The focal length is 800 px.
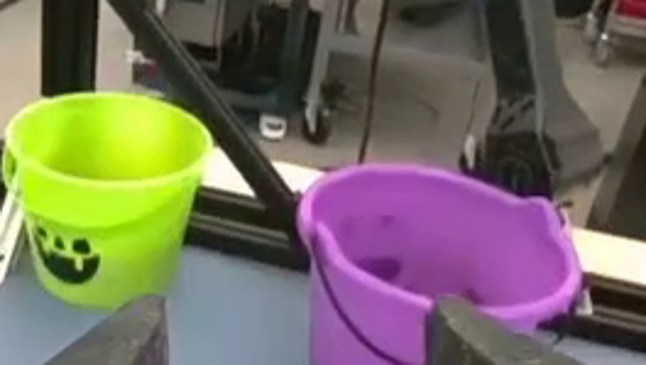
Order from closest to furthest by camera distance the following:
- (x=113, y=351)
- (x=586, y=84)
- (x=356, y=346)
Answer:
(x=113, y=351)
(x=356, y=346)
(x=586, y=84)

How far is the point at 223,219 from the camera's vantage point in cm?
67.3

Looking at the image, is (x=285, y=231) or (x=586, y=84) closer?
(x=285, y=231)

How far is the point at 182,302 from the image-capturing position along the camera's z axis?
59.0 cm

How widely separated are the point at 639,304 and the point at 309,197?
333mm

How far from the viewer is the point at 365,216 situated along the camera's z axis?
1.800 ft

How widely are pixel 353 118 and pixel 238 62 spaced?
19.45 inches

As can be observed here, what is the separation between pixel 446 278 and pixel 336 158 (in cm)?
222.5

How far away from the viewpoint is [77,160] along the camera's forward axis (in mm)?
608

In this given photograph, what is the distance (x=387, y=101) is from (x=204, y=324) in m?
2.796

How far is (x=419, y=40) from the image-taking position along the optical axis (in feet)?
9.640

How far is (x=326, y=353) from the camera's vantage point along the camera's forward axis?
0.488 m

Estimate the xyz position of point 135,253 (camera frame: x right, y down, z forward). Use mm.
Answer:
(-133, 50, 546)

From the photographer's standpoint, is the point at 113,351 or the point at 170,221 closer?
the point at 113,351

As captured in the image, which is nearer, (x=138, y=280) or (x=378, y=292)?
(x=378, y=292)

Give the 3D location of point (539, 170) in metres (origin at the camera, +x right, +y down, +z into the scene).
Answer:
(0.147, -0.008, 0.570)

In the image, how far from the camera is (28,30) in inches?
132.68

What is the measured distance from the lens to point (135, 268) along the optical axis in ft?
1.821

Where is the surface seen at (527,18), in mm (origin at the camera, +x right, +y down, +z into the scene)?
(141, -115, 577)

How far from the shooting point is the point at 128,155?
620 millimetres

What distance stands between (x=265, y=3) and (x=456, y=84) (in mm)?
1019

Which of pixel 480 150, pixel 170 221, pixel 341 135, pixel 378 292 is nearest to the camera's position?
pixel 378 292

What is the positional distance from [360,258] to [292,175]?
0.899 feet
